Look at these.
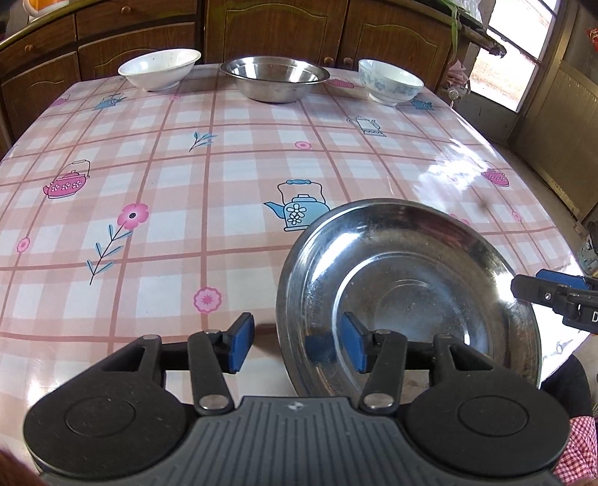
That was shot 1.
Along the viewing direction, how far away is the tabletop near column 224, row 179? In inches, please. ~10.2 in
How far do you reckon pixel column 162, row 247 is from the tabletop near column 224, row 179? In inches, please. ~3.7 in
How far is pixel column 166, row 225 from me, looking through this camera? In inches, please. ~8.6 in
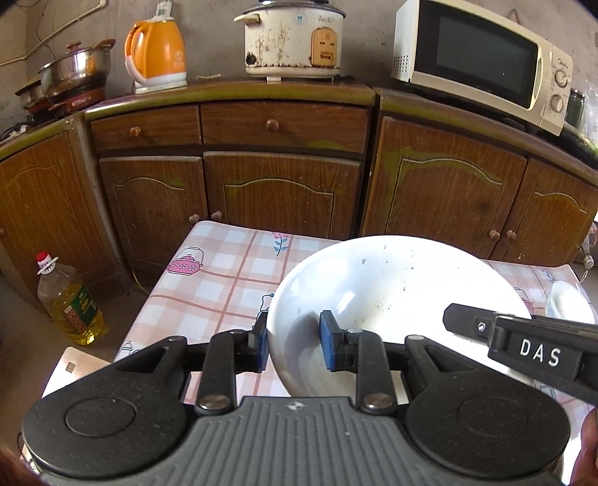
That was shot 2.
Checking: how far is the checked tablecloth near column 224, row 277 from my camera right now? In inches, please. ~16.6 in
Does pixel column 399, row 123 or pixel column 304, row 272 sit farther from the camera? pixel column 399, row 123
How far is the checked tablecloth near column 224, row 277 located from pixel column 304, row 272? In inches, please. ~11.0 in
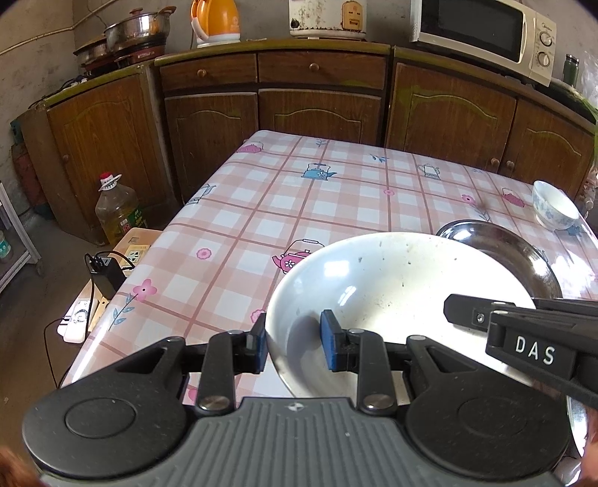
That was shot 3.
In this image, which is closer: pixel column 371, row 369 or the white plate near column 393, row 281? pixel column 371, row 369
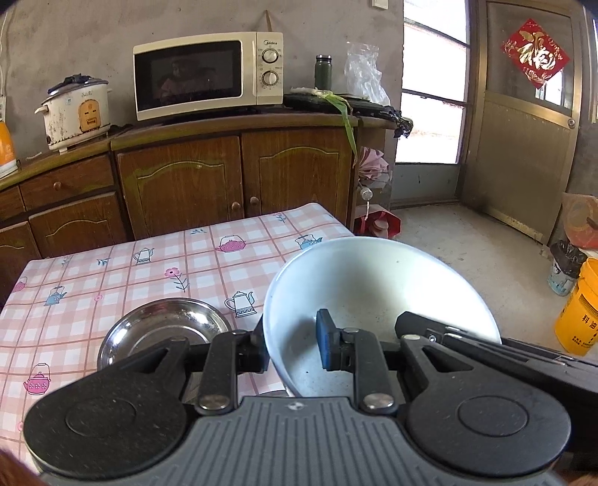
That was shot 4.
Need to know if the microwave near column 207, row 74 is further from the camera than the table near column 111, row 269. yes
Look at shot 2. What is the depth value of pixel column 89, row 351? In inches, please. ~28.7 in
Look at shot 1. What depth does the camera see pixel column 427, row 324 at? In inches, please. ~7.2 in
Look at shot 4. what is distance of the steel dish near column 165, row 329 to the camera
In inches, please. ~15.9 in
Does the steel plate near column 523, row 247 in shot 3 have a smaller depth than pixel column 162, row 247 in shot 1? no
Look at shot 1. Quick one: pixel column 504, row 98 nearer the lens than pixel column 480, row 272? no
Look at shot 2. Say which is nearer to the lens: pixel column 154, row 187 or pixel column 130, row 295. pixel column 154, row 187
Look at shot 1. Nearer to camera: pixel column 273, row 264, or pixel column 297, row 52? pixel column 273, row 264
